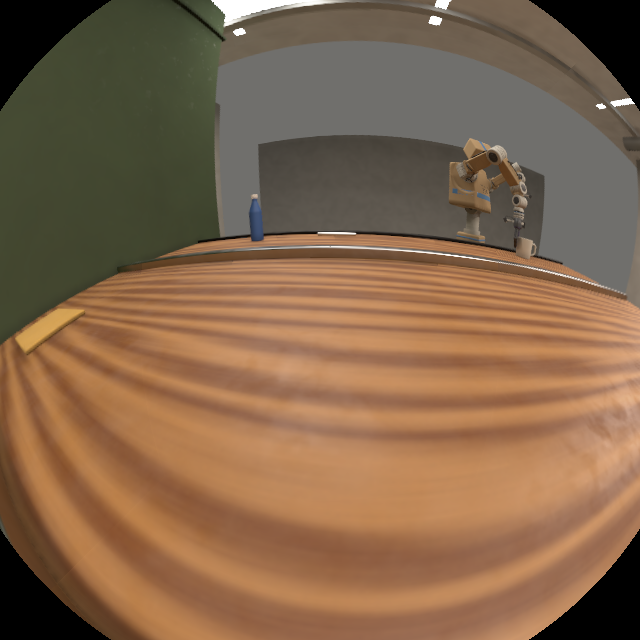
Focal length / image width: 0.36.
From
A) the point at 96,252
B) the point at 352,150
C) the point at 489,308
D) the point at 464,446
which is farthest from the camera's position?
the point at 352,150

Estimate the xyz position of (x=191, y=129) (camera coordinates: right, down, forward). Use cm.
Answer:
(-77.8, -115.4, 89.8)

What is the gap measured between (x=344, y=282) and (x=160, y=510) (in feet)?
1.23

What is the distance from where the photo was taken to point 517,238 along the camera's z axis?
0.80m

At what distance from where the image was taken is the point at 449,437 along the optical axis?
11.5 cm

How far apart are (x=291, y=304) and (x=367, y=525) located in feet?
0.87

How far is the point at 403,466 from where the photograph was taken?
4.04 inches

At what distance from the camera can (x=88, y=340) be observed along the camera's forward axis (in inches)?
8.76

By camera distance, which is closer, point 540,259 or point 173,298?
point 173,298

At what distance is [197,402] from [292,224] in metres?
7.01

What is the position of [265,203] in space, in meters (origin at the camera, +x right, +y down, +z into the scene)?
(-1.661, -3.550, 6.271)

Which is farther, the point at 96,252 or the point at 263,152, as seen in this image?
the point at 263,152

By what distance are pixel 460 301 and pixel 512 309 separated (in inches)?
3.85

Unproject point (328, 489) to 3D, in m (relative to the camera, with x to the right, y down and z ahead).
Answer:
(0.004, 0.086, 0.094)

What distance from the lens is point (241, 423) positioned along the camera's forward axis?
0.13m

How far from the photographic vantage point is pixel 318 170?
5619mm

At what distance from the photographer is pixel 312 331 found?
0.24 metres

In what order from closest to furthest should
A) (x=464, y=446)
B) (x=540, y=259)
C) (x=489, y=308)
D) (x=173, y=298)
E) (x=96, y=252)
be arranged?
(x=464, y=446), (x=489, y=308), (x=173, y=298), (x=96, y=252), (x=540, y=259)

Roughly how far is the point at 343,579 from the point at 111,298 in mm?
641

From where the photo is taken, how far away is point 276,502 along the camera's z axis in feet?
0.29

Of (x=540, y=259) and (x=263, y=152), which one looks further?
(x=263, y=152)

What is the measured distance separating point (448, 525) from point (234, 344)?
22.5 centimetres

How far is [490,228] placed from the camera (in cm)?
540.4
